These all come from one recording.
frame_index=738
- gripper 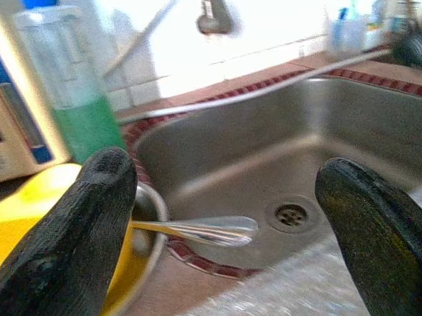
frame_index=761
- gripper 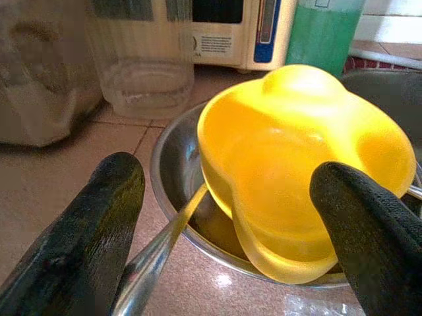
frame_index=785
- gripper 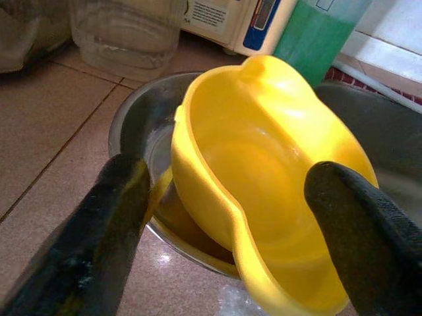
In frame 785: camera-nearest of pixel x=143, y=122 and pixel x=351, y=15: pixel x=143, y=122
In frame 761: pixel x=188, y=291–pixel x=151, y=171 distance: 7.2 centimeters
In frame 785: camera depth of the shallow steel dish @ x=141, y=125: 18.1 centimeters
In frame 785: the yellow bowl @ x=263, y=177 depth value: 17.0 centimeters
